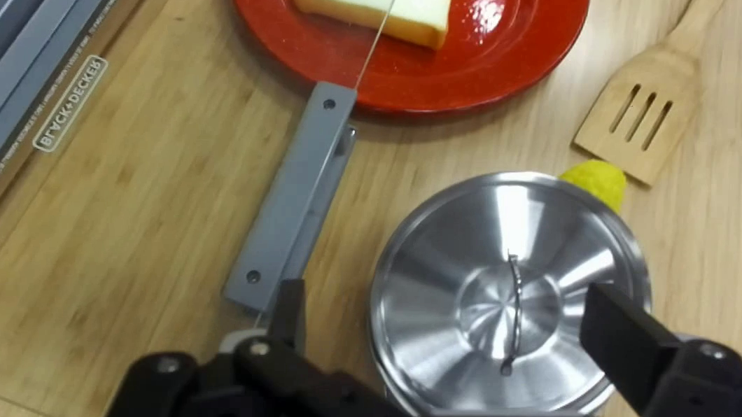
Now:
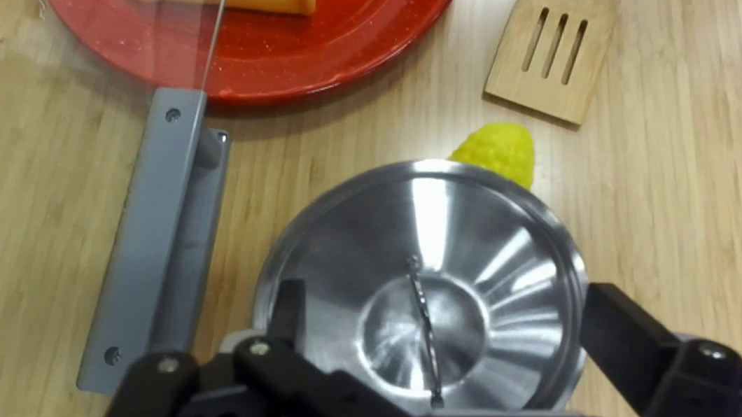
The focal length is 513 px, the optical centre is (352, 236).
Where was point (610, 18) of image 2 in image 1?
[693, 104]
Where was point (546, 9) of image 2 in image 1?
[638, 85]
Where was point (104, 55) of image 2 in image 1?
[270, 47]
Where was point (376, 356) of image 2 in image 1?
[467, 326]
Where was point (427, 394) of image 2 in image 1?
[501, 362]
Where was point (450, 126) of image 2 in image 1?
[537, 165]
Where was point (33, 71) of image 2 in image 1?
[202, 48]
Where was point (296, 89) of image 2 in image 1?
[418, 106]
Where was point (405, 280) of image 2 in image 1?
[503, 264]
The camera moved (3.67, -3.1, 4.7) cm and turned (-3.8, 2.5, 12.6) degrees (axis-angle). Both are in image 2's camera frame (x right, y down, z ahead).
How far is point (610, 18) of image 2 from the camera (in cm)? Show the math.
Match in image 1: (693, 104)
Lens distortion: small
Corrected for the turn = (693, 104) rotated by (3.8, -2.5, -12.6) degrees = (629, 2)
Shift in x = 629 − 610 = 19 px
Pixels from centre = 629 − 352 = 277 px
Depth = (focal length × move right − pixels from centre × move ahead) ÷ shift = (513 × 3.67 − 277 × 4.7) ÷ 19 = (1882.71 − 1301.9) ÷ 19 = 580.81 ÷ 19 = 30.6 cm
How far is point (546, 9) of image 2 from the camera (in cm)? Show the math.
Match in image 1: (638, 85)
Lens distortion: small
Corrected for the turn = (638, 85) rotated by (3.8, -2.5, -12.6) degrees = (573, -6)
Shift in x = 573 − 546 = 27 px
Pixels from centre = 573 − 352 = 221 px
Depth = (focal length × move right − pixels from centre × move ahead) ÷ shift = (513 × 3.67 − 221 × 4.7) ÷ 27 = (1882.71 − 1038.7) ÷ 27 = 844.01 ÷ 27 = 31.3 cm
